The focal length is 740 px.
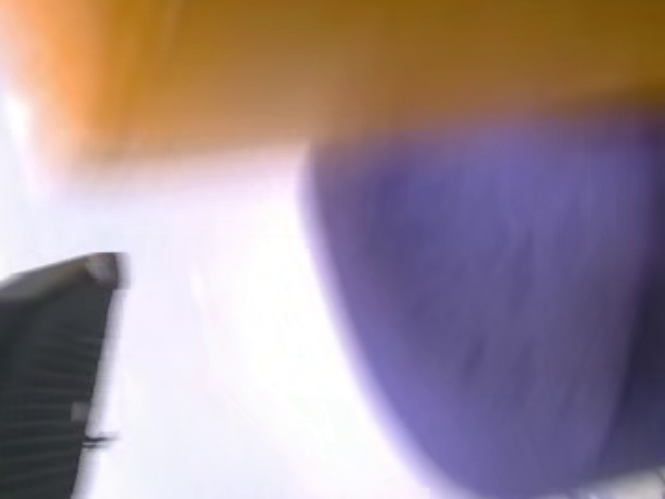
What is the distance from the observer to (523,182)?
0.231 ft

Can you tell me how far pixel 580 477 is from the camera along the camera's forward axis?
8.1 centimetres

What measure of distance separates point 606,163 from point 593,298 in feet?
0.045

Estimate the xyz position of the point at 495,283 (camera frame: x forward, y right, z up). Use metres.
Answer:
(0.075, 0.017, -0.003)

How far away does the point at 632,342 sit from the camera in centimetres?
7.4

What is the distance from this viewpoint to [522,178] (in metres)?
0.070

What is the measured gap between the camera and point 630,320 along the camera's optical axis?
0.073 metres

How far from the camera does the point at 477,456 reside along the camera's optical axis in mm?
81

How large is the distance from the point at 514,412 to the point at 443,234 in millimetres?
20

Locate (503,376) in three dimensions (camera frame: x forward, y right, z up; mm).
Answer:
(78, 18, -13)

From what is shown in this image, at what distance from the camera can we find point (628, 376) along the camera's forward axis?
0.246 ft

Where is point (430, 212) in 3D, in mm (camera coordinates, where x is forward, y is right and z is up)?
(76, 10, 4)

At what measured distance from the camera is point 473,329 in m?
0.078

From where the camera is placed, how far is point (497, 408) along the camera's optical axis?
0.079m
